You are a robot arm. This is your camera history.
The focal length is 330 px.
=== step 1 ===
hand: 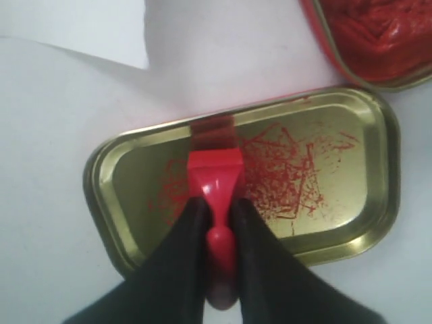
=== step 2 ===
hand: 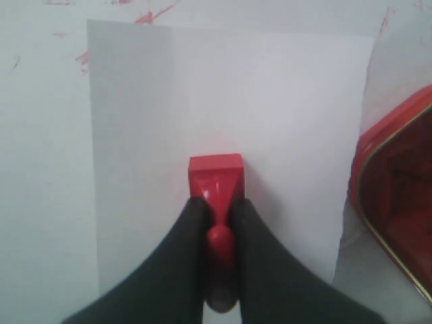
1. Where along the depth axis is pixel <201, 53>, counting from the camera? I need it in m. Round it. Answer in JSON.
{"value_m": 0.16}
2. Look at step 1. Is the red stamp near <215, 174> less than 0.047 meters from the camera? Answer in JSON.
{"value": false}
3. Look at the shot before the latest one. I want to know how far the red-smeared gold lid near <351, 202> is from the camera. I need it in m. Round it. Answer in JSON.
{"value_m": 0.16}
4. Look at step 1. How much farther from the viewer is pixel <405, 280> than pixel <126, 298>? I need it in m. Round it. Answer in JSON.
{"value_m": 0.12}
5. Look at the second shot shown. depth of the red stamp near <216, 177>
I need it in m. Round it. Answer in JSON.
{"value_m": 0.11}
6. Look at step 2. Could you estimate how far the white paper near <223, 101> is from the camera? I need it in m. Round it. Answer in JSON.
{"value_m": 0.16}
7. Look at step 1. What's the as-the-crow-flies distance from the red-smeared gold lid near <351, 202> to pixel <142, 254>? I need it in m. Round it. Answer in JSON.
{"value_m": 0.11}
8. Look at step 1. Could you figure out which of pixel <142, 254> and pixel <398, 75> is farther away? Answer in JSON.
{"value": "pixel <142, 254>"}
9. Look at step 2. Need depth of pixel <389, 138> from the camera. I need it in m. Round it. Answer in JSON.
{"value_m": 0.15}
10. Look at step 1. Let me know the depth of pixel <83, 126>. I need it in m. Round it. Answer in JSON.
{"value_m": 0.15}
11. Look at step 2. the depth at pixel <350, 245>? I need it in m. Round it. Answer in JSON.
{"value_m": 0.18}
